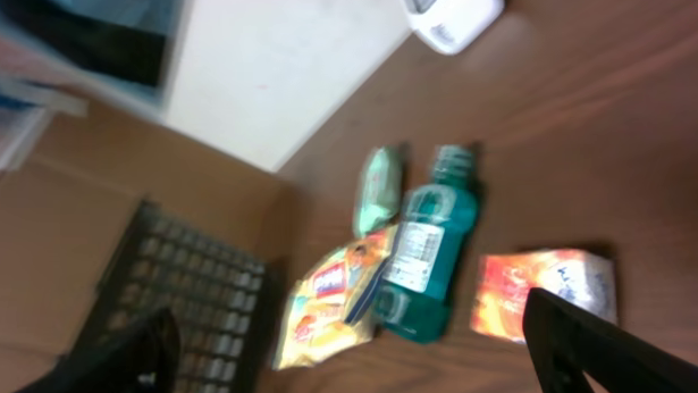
How far away from the viewer does the spot at pixel [114, 319] sit? Reply in plain English.
From the viewpoint of this photo, the spot at pixel [114, 319] is 19.6 inches away.

Give the depth of the spot at pixel [607, 158] relative to the camera. Reply in plain English.
The spot at pixel [607, 158] appears at a camera distance of 9.4 inches.

The spot at pixel [313, 115] and the spot at pixel [319, 70]: which is further from the camera? Reply in plain English.
Out of the spot at pixel [313, 115] and the spot at pixel [319, 70], the one further from the camera is the spot at pixel [313, 115].

